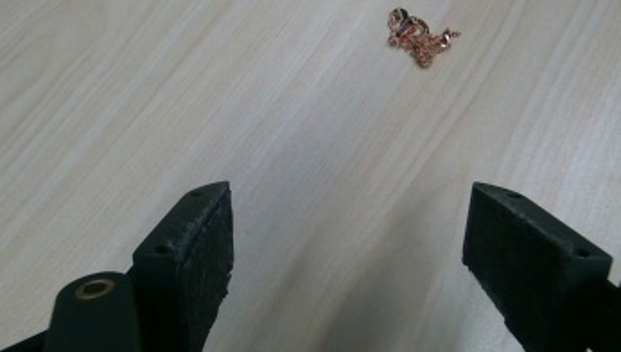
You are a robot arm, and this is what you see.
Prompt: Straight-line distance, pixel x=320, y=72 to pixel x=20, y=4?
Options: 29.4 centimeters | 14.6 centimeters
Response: 14.6 centimeters

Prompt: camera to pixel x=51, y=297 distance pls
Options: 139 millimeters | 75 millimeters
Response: 139 millimeters

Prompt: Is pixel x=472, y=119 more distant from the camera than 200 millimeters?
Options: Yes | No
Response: No

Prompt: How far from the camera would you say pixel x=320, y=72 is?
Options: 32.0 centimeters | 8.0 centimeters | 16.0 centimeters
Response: 16.0 centimeters

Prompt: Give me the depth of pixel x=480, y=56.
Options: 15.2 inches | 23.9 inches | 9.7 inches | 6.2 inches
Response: 6.2 inches

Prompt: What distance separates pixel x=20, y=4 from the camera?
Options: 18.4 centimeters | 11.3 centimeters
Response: 18.4 centimeters

